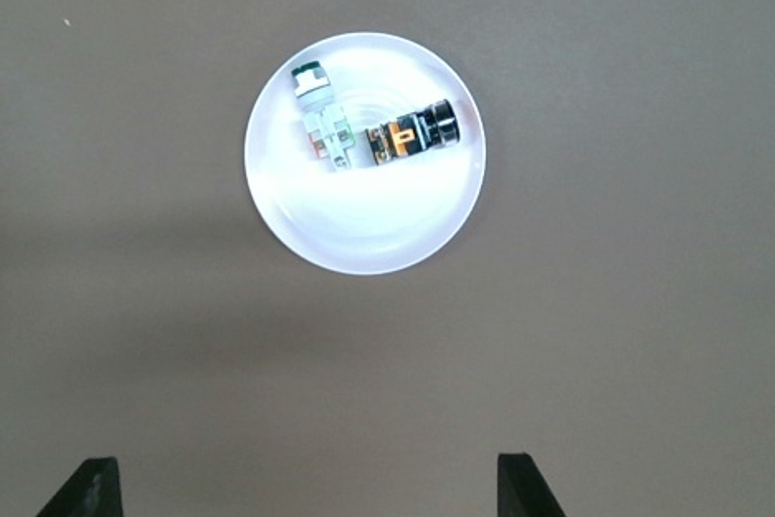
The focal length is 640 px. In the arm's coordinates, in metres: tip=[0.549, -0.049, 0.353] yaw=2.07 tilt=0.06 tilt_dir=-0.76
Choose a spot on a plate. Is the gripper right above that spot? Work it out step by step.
Plate: at (370, 218)
Going straight down, the gripper lands at: (358, 248)
Offset right in the image: about 0.010 m
Offset up in the image: about 0.024 m
Image right, in the arm's axes = (cos(yaw), sin(yaw)) = (cos(2.07), sin(2.07)) = (-0.479, 0.878)
Image up, in the arm's axes = (-sin(yaw), cos(yaw)) = (-0.878, -0.479)
Move = offset right * image right + offset up * image up = 0.010 * (-0.479, 0.878) + 0.024 * (-0.878, -0.479) = (-0.026, -0.003) m
New position = tip + move = (0.549, -0.049) + (-0.026, -0.003) = (0.523, -0.052) m
Distance to move = sqrt((-0.026)^2 + (-0.003)^2) = 0.026 m
Lined up (within 0.02 m)? 0.026 >= 0.02, so no
